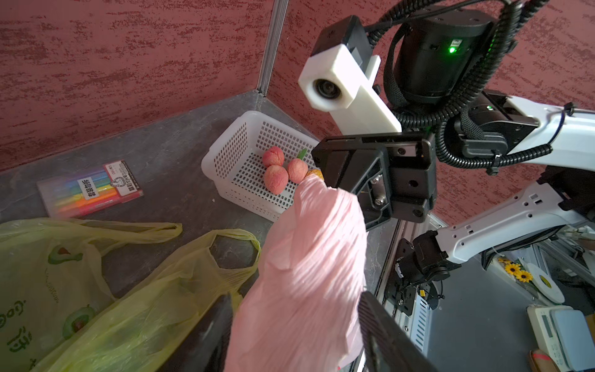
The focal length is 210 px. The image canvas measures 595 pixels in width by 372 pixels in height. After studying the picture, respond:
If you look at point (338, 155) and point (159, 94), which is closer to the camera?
point (338, 155)

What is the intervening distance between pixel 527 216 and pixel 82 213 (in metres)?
0.763

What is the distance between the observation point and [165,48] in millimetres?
499

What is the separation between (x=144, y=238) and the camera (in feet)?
1.236

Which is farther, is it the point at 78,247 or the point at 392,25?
the point at 78,247

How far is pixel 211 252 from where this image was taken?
0.427 m

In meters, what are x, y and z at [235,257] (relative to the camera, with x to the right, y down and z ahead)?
(-0.125, 0.143, 0.438)

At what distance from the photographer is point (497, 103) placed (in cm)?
22.6

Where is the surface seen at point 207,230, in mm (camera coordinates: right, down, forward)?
(-189, 92, 451)

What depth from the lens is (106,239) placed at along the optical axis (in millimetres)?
354

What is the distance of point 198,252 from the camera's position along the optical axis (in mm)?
389

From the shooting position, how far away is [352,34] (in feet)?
0.420

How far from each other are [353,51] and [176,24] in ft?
1.794

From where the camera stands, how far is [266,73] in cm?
85.3

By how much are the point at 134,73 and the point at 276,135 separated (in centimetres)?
35.4

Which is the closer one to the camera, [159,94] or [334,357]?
[334,357]

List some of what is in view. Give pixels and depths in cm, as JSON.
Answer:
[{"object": "white basket", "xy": [232, 154], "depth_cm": 53.7}]

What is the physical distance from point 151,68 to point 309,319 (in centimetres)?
62.9
